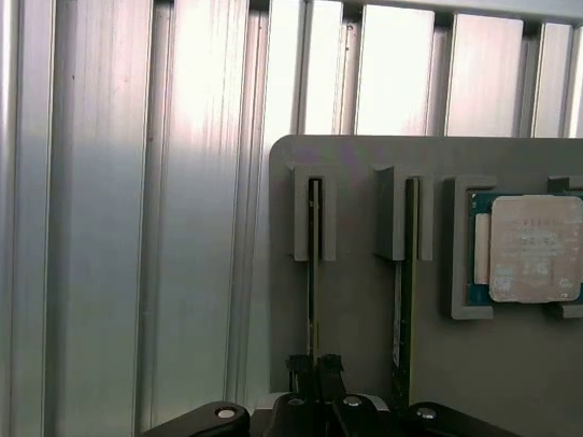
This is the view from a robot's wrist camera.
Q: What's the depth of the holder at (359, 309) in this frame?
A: 0.178 m
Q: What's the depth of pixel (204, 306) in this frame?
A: 0.183 m
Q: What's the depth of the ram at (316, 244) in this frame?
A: 0.154 m
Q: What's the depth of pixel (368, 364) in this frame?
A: 0.178 m
